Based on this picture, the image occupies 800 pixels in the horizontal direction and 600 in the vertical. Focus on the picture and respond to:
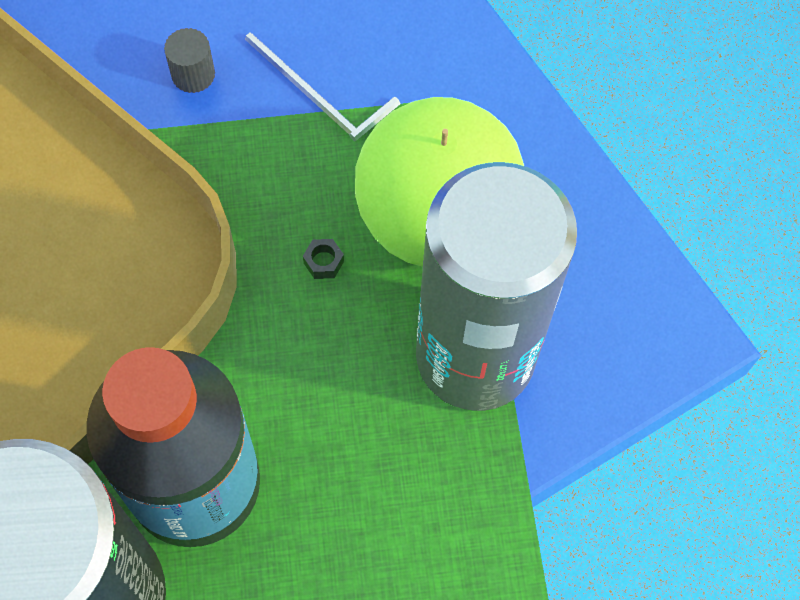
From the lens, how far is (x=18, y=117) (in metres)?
0.61

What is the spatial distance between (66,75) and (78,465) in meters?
0.24

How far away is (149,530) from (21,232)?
15.6 centimetres

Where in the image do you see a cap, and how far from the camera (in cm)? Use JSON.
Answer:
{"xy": [189, 60], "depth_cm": 59.9}

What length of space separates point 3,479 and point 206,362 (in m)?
0.09

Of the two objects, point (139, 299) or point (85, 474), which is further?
point (139, 299)

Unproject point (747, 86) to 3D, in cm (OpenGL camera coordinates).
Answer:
(45.2, 27.8, -166.2)

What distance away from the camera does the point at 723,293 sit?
1.55 metres

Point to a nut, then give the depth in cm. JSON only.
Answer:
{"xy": [320, 248], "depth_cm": 58.3}

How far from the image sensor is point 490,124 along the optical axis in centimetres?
54.3

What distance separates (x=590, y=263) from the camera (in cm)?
58.7

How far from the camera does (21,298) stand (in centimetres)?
57.2

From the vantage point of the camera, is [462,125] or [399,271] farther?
[399,271]

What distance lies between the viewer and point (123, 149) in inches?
23.73

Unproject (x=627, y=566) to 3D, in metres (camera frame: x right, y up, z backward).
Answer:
(0.252, -0.295, -1.416)

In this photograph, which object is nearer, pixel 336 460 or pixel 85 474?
pixel 85 474

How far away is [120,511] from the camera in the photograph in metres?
0.44

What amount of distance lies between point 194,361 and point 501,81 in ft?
0.78

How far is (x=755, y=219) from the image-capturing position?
1.59m
